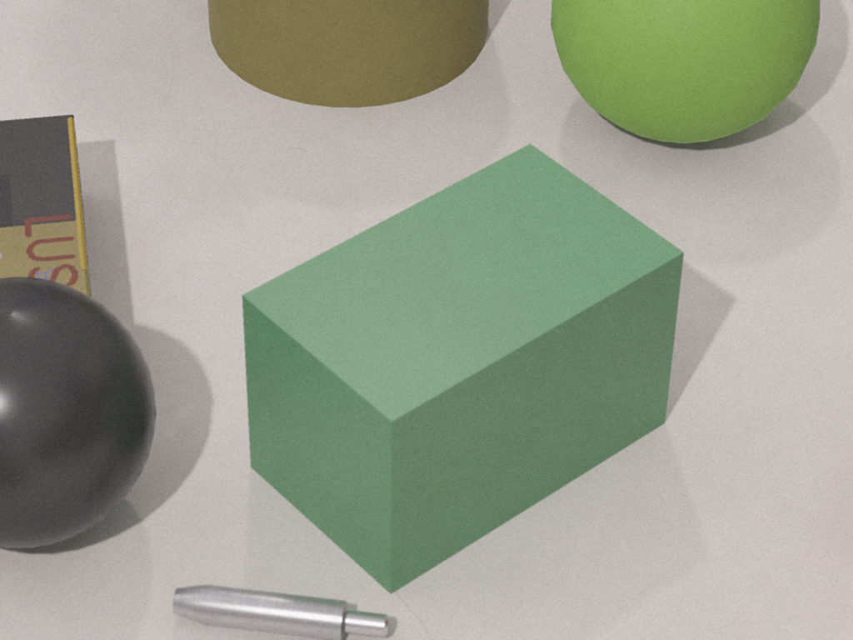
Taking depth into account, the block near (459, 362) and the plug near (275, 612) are 7.5 cm apart.
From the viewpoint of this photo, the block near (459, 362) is 57.3 cm away.
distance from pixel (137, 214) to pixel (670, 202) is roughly 15.7 cm
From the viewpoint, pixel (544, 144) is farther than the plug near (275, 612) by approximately 15.2 cm.
